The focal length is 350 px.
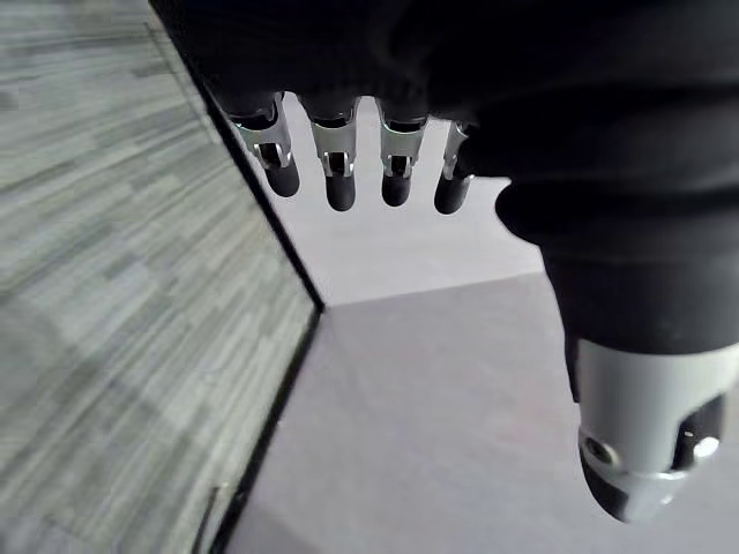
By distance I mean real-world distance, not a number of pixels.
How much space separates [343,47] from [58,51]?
3.099 ft

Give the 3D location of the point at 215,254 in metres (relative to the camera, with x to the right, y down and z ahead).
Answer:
(-0.470, -0.096, 1.017)

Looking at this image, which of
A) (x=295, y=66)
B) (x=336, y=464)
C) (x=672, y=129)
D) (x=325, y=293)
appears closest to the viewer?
(x=672, y=129)

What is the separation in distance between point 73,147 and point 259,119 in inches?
31.83

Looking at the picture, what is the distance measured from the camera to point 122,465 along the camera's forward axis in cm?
67.8

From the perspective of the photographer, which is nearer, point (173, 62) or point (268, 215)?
point (173, 62)

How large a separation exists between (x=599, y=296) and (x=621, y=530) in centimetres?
80.2

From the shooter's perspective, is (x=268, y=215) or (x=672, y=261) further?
(x=268, y=215)

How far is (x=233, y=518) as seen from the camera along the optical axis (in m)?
0.826

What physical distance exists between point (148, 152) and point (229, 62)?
94.4cm

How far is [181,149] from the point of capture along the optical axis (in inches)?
37.69

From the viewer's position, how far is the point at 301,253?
130.2cm

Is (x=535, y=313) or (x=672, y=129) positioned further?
(x=535, y=313)

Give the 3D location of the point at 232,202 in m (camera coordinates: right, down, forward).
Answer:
(-0.469, -0.274, 1.135)

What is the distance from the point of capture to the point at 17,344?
1.821ft

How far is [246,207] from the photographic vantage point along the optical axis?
1.205m

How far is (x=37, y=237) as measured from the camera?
0.606 metres

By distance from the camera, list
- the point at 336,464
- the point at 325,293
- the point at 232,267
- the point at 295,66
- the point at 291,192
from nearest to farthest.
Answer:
1. the point at 295,66
2. the point at 291,192
3. the point at 336,464
4. the point at 232,267
5. the point at 325,293

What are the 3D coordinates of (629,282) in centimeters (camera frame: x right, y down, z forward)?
(4.4, -0.1, 6.2)

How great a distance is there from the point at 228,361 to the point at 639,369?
1.063m

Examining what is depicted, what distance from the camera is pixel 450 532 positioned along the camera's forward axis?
68.5cm

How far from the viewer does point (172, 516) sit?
76.0 centimetres

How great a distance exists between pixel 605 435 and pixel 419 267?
1193mm
